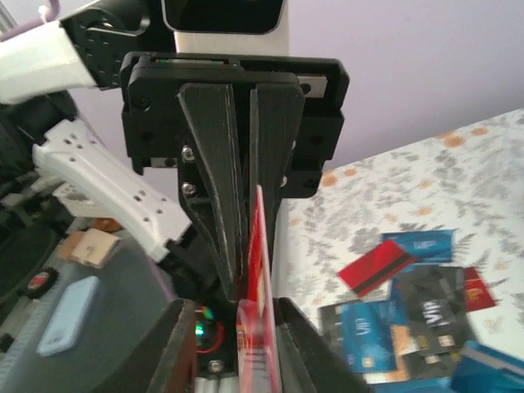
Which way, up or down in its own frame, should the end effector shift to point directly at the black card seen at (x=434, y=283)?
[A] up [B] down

[B] down

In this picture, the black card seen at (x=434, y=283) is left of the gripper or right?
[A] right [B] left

[A] right

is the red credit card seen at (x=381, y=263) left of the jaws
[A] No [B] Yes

[A] No

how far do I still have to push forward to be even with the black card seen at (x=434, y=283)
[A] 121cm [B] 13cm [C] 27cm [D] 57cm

[C] 27cm

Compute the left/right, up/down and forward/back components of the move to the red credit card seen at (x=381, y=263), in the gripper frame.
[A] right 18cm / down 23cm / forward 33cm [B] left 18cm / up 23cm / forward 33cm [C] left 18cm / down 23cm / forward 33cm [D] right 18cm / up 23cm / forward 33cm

[A] right 18cm / down 23cm / forward 33cm

